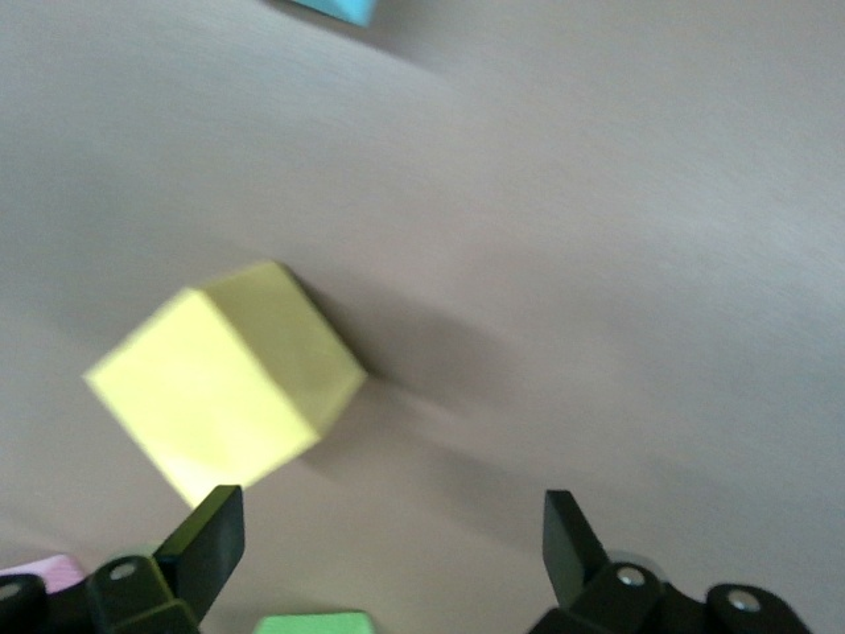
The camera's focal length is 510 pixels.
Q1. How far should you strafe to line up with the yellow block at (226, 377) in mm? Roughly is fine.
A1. Left: 56 mm

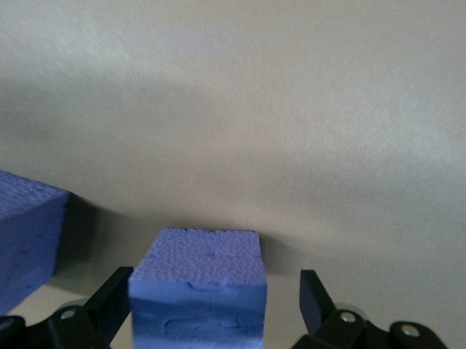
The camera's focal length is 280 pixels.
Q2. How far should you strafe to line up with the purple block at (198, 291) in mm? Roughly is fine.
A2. Left: 4 mm

